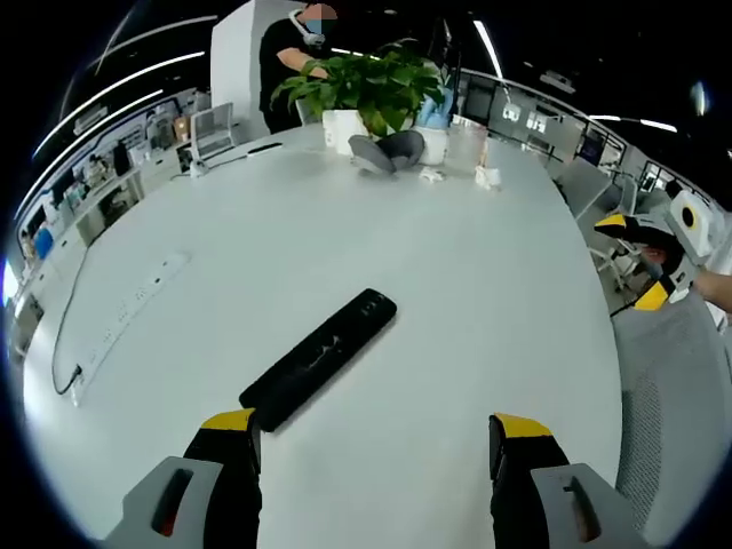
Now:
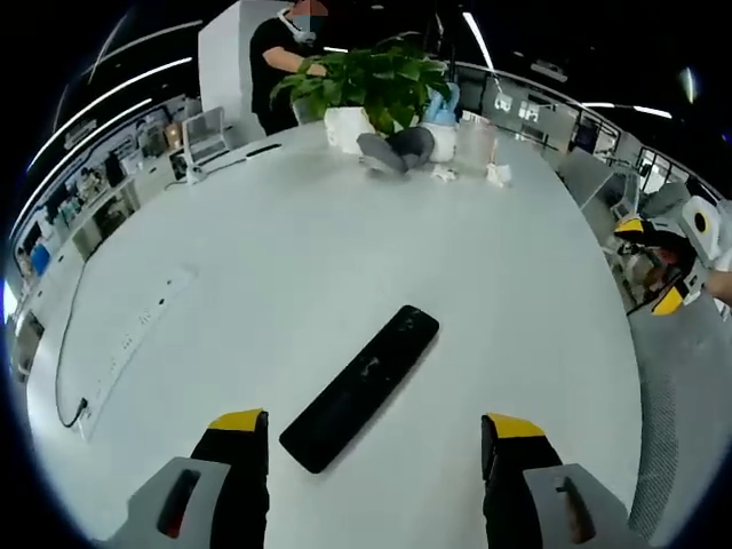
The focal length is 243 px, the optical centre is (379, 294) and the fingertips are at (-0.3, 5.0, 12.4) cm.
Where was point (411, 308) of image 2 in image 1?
[373, 292]
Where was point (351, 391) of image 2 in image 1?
[306, 361]
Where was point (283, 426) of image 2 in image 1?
[245, 389]
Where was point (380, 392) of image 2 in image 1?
[333, 366]
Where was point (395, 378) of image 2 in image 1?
[348, 353]
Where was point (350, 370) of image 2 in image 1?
[307, 343]
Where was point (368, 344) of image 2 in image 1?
[327, 321]
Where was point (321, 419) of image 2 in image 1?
[276, 383]
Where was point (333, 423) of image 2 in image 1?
[286, 388]
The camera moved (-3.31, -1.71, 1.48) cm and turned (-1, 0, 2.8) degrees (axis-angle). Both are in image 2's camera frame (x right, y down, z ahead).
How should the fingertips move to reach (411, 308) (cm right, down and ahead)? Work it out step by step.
In image 1: (373, 292)
Lens distortion: small
With the camera's turn undone = (373, 292) rotated by (1, 0, -2.8) degrees = (373, 288)
Disparity in x = 373 - 411 = -38 px
Pixels from centre = 373 - 379 = -6 px
Depth = (focal length × move right - pixels from centre × move ahead) / disparity = (243 × (-3.31) - (-6) × 1.48) / (-38) = (-804.33 - (-8.88)) / (-38) = -795.45 / (-38) = 20.9 cm
Right of the camera = (x - centre x) × depth / focal length = (411 - 379) × 20.9 / 243 = 2.8 cm
Down from the camera = (y - centre y) × depth / focal length = (308 - 294) × 20.9 / 243 = 1.2 cm
Offset = (right, down, depth) - fingertips = (2.8, 1.2, 20.9) - (-0.3, 5.0, 12.4) = (3.1, -3.8, 8.5) cm
Would the fingertips close on that exact spot? no
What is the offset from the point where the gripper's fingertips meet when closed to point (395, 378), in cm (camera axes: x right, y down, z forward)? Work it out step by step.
In image 1: (348, 353)
Lens distortion: small
With the camera's turn undone = (348, 353) rotated by (1, 0, -2.8) degrees = (351, 350)
Disparity in x = 351 - 395 = -44 px
Pixels from centre = 351 - 379 = -28 px
Depth = (focal length × move right - pixels from centre × move ahead) / disparity = (243 × (-3.31) - (-28) × 1.48) / (-44) = (-804.33 - (-41.44)) / (-44) = -762.89 / (-44) = 17.3 cm
Right of the camera ≈ 1.1 cm
Down from the camera ≈ 6.2 cm
Offset = (right, down, depth) - fingertips = (1.1, 6.2, 17.3) - (-0.3, 5.0, 12.4) = (1.4, 1.2, 4.9) cm
Would the fingertips close on that exact spot? no
